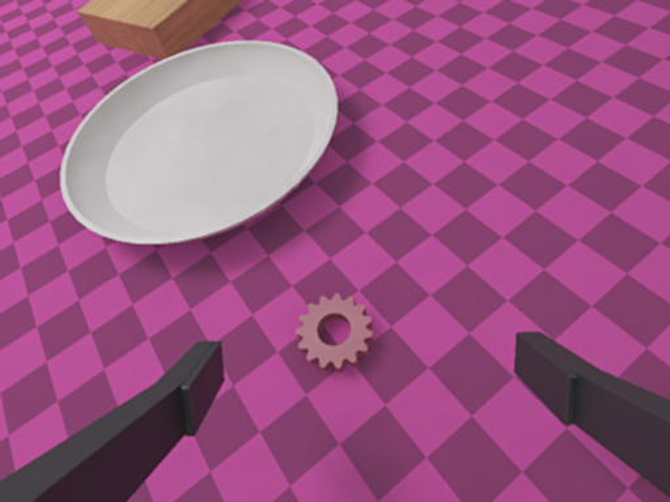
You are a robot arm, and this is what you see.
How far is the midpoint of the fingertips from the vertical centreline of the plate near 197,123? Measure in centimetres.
18.1 centimeters
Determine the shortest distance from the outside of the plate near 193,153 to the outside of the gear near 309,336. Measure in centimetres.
5.3 centimeters
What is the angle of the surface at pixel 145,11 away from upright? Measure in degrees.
90 degrees
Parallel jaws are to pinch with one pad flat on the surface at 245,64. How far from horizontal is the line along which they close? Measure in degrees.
47 degrees
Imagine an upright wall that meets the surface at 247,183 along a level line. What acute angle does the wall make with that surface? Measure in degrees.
90 degrees
